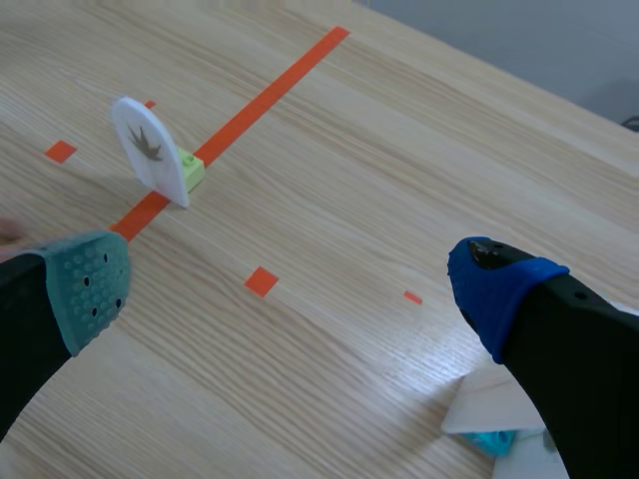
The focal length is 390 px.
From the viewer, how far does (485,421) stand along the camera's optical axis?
0.223 m

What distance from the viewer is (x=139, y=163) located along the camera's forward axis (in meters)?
0.314

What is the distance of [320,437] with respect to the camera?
0.858ft

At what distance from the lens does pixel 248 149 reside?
1.215 feet

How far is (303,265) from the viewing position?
32.0 centimetres

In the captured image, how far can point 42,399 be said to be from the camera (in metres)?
0.251

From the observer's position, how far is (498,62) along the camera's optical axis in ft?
4.223

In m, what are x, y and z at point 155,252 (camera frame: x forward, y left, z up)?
(0.308, 0.135, -0.012)

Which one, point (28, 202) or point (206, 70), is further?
point (206, 70)

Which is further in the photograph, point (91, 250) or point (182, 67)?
point (182, 67)

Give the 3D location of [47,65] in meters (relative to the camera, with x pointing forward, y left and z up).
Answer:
(0.390, 0.282, 0.174)

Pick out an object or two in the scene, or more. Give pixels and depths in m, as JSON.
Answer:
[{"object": "small yellow-green block", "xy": [192, 170], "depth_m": 0.328}]

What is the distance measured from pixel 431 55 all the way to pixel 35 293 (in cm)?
50.1

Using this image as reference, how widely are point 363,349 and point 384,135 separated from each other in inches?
8.69

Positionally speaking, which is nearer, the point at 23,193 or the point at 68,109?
the point at 23,193

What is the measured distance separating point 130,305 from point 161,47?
29.4cm

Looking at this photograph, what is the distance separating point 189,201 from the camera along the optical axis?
33.3 cm

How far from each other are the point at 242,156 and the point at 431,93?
231 mm
